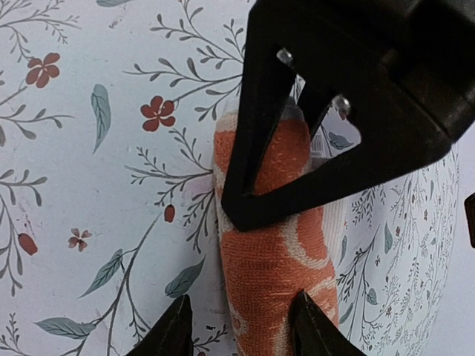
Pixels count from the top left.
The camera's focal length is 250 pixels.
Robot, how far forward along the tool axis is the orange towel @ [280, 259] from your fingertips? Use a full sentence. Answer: The orange towel @ [280, 259] lies ahead of the gripper tips, along the gripper axis, by 0.007 metres.
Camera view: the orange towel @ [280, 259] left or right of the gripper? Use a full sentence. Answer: From the hand's current position, the orange towel @ [280, 259] is to the right.
